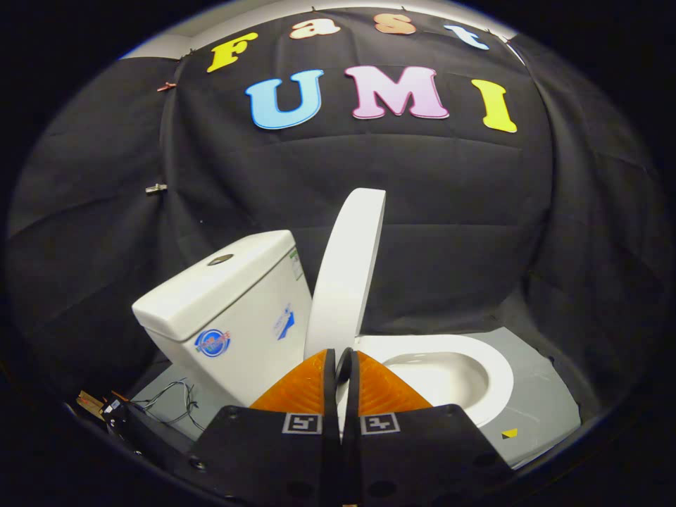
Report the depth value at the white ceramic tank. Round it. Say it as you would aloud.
Eleven inches

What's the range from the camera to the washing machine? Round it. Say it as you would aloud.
Not in the image

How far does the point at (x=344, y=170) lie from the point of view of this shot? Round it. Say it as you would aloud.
Thirty-one inches

